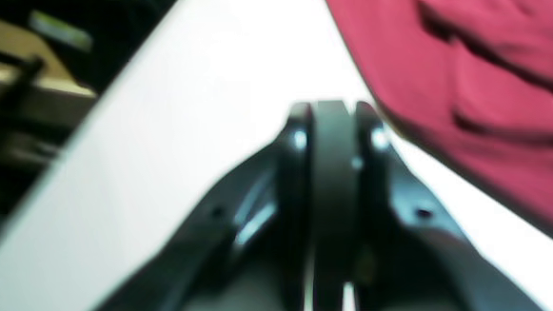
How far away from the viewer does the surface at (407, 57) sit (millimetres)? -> That's 352 mm.
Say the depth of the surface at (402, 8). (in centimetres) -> The depth is 38.8 cm.
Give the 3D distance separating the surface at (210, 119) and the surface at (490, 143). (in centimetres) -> About 18.8 cm apart.
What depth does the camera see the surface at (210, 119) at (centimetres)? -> Roughly 36.9 cm.
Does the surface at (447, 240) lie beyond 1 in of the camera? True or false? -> True.
